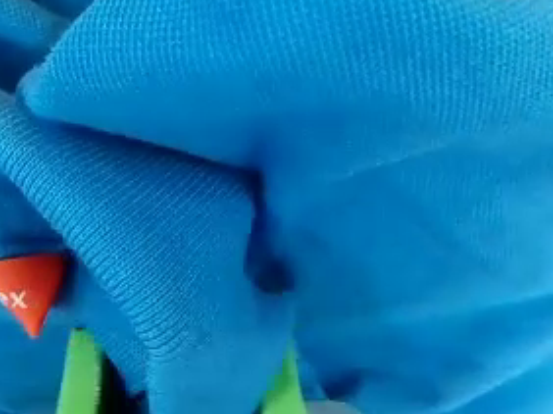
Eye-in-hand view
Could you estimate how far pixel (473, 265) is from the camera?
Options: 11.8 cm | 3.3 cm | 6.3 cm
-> 11.8 cm
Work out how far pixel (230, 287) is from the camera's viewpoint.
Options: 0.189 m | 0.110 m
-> 0.110 m
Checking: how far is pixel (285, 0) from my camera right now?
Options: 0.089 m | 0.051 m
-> 0.089 m
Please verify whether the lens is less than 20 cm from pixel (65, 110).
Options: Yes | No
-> Yes
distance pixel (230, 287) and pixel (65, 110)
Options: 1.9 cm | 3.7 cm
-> 3.7 cm
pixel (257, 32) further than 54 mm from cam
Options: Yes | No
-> Yes
